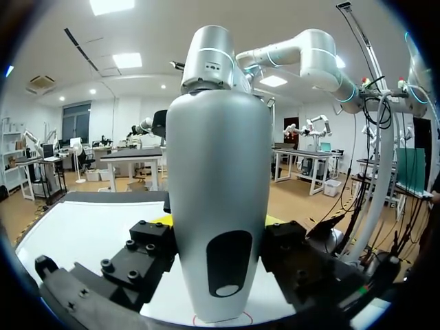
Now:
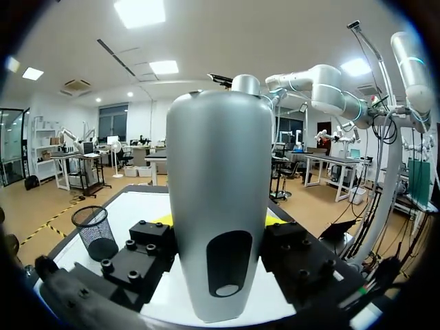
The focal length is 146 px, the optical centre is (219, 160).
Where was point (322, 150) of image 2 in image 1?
[289, 145]
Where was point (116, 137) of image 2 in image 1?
[78, 139]
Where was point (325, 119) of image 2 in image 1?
[292, 114]
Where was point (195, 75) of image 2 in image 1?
[158, 69]
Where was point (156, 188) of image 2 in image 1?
[97, 194]
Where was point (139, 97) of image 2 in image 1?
[102, 94]
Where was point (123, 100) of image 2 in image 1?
[86, 98]
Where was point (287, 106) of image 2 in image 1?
hidden
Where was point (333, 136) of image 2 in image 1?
[303, 130]
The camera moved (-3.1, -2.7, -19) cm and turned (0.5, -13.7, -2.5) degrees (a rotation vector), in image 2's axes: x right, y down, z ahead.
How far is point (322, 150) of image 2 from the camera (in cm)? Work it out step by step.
Same point in image 1: (289, 145)
Lens distortion: too large to triangulate
Depth by eye ~ 466.1 cm
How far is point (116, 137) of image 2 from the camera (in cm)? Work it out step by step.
Same point in image 1: (78, 139)
Lens distortion: too large to triangulate
Depth by eye ~ 455.2 cm
